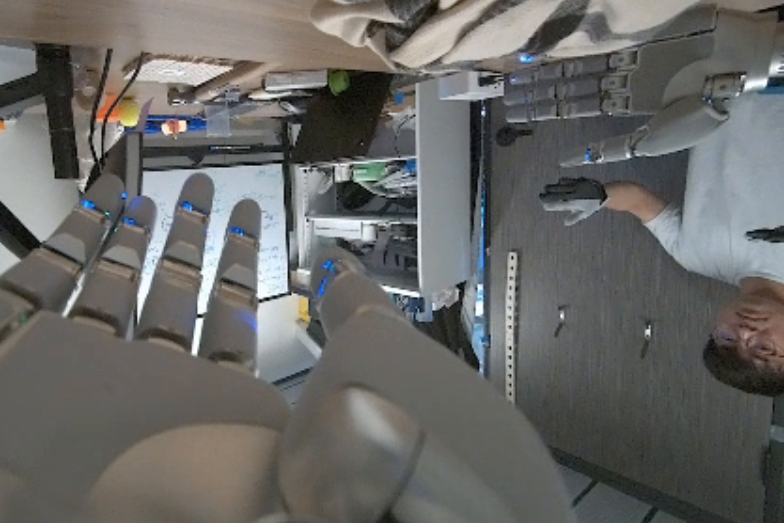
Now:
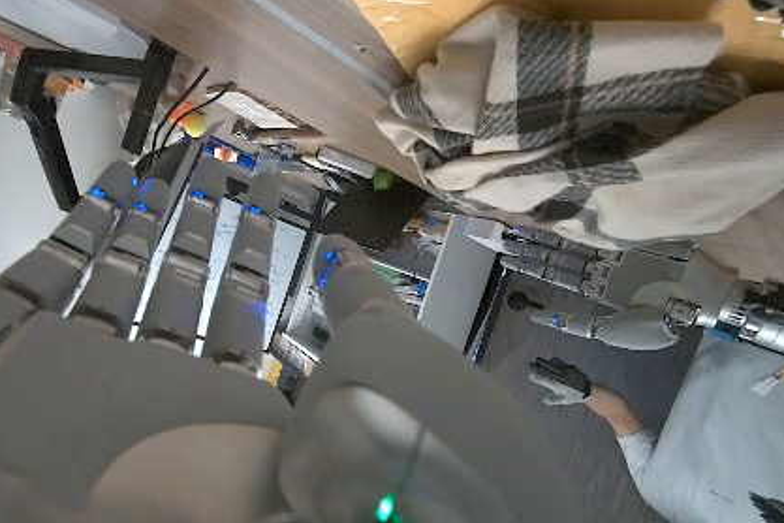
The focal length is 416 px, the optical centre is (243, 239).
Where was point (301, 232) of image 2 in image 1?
[277, 166]
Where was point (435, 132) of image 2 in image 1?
[389, 4]
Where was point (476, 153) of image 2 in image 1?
[446, 6]
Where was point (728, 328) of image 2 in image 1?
[782, 81]
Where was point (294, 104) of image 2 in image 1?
[217, 45]
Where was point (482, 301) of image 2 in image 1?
[472, 155]
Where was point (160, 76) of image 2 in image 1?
[63, 81]
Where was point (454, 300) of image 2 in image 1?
[447, 168]
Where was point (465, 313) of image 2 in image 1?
[460, 171]
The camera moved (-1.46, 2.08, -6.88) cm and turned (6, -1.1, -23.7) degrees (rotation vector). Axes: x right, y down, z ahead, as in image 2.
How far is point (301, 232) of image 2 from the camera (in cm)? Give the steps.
Match in image 1: (277, 166)
Lens distortion: small
Corrected for the turn = (277, 166) rotated by (-6, 1.1, 23.7) degrees = (302, 230)
Shift in y = 230 - 232 = -2 px, too small to triangulate
Depth by eye ≈ 262.0 cm
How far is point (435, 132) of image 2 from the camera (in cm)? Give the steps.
Match in image 1: (389, 4)
Lens distortion: small, but non-square pixels can throw off triangulation
Depth by eye ≈ 39.4 cm
